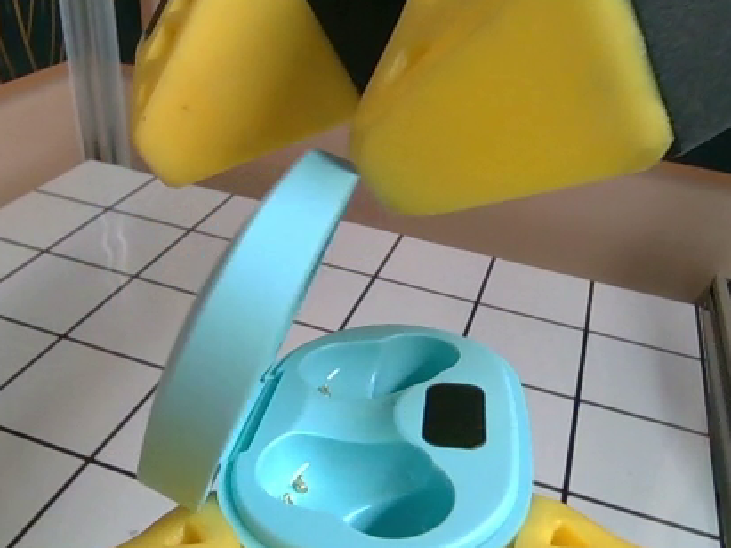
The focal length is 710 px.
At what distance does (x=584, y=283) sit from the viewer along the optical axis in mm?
702

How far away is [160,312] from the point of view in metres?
0.599

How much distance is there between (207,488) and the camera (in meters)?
0.079

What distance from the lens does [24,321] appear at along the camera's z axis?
1.879 feet

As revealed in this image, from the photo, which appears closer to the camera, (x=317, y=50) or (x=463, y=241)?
(x=317, y=50)

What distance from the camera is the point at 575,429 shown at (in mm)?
521

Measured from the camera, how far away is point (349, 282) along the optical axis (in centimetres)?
66.8

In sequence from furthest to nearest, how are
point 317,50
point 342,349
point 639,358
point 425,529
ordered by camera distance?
point 639,358 > point 317,50 > point 342,349 > point 425,529

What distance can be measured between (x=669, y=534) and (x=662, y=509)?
21 mm

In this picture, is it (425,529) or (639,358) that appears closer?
(425,529)

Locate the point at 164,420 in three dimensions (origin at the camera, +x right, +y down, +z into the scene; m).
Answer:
(-0.022, 0.016, 0.075)

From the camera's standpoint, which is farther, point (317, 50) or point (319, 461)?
point (317, 50)

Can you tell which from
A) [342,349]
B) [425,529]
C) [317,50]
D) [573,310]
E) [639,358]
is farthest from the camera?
[573,310]

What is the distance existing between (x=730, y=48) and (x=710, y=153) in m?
0.654

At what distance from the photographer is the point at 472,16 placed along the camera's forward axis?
8.4 cm

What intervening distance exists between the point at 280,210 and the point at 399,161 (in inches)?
0.79

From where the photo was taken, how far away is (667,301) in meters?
0.686

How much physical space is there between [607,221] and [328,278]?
305mm

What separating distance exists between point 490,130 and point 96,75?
2.743 feet

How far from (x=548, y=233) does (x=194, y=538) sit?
72.8 cm

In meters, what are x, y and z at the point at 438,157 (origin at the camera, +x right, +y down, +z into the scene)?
(0.009, -0.015, 0.092)

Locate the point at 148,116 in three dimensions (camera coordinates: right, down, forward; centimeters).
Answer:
(-4.6, -3.3, 14.8)

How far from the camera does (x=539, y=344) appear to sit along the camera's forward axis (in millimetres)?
607
